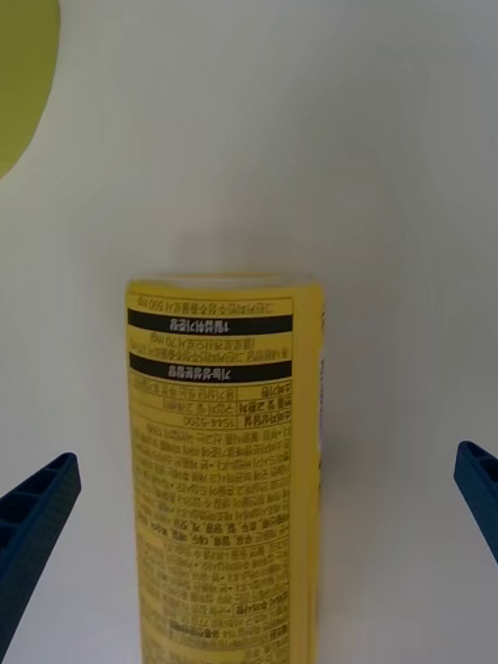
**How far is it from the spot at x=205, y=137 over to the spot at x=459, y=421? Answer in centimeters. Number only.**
14.1

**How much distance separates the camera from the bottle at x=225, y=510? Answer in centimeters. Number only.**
14.8

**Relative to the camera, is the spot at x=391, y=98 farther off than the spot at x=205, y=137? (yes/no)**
no

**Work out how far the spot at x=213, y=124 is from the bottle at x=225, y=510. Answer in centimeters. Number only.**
13.9

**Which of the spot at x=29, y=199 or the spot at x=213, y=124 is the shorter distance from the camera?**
spot at x=213, y=124

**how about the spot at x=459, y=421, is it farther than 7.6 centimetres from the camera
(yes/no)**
yes

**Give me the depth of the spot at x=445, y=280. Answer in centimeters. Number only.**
17.0

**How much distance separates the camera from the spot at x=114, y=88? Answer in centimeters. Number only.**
21.2

